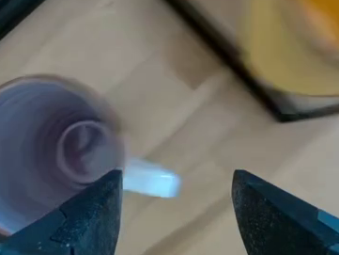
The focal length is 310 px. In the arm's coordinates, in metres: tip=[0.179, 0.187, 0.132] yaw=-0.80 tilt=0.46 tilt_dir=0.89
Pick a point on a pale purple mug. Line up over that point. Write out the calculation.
Pale purple mug: pixel (38, 157)
Where the gripper would land: (173, 174)
Offset right in the picture ≈ -0.096 m
Offset up in the picture ≈ 0.010 m
Picture right, in the arm's axes = (cos(yaw), sin(yaw)) = (cos(-0.80), sin(-0.80)) = (0.697, -0.717)
Picture up, in the arm's axes = (-sin(yaw), cos(yaw)) = (0.717, 0.697)
Move = offset right × picture right + offset up × picture up = -0.096 × (0.697, -0.717) + 0.010 × (0.717, 0.697) = (-0.060, 0.076) m
New position = tip + move = (0.179, 0.187) + (-0.060, 0.076) = (0.119, 0.263) m
Length of the move = √((-0.060)² + 0.076²) = 0.097 m
Lined up already (within 0.02 m)? 0.097 ≥ 0.02, so no
